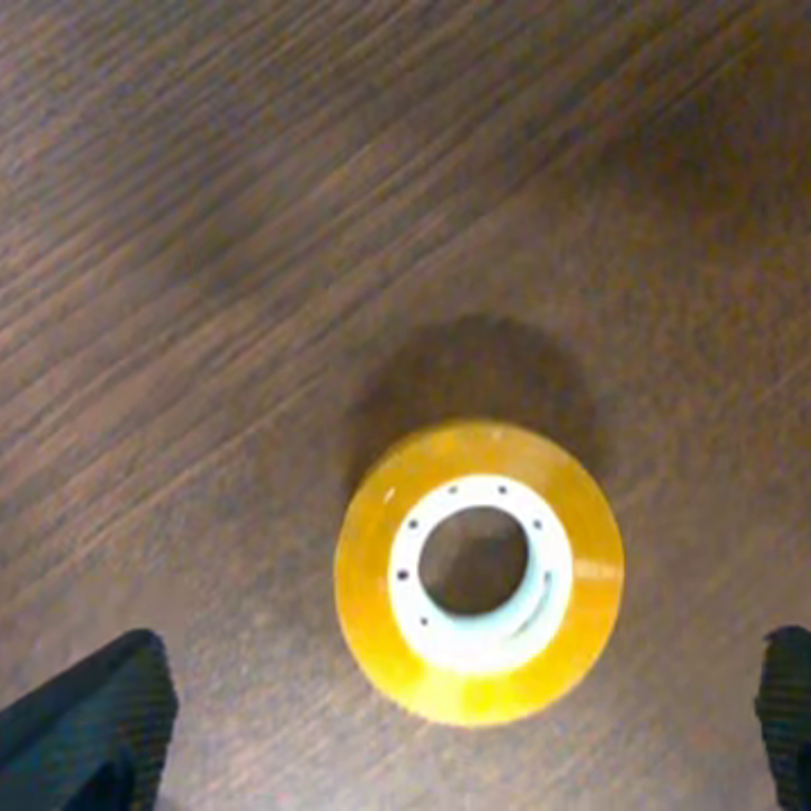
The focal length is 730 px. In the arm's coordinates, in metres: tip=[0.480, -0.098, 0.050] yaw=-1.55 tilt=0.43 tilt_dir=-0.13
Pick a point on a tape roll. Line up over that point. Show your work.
Tape roll: pixel (480, 667)
Where the gripper would land: (450, 556)
Error right in the image ≈ 0.005 m
Error up in the image ≈ -0.017 m
Image right, in the arm's axes = (cos(yaw), sin(yaw)) = (cos(-1.55), sin(-1.55)) = (0.021, -1.000)
Image up, in the arm's axes = (-sin(yaw), cos(yaw)) = (1.000, 0.021)
Move = error right * image right + error up * image up = 0.005 * (0.021, -1.000) + (-0.017) * (1.000, 0.021) = (-0.017, -0.005) m
Goal = tip + move = (0.480, -0.098) + (-0.017, -0.005) = (0.463, -0.103) m
Distance to move = sqrt((-0.017)^2 + (-0.005)^2) = 0.018 m
Lined up before the move (within 0.02 m)? 0.018 < 0.02, so yes
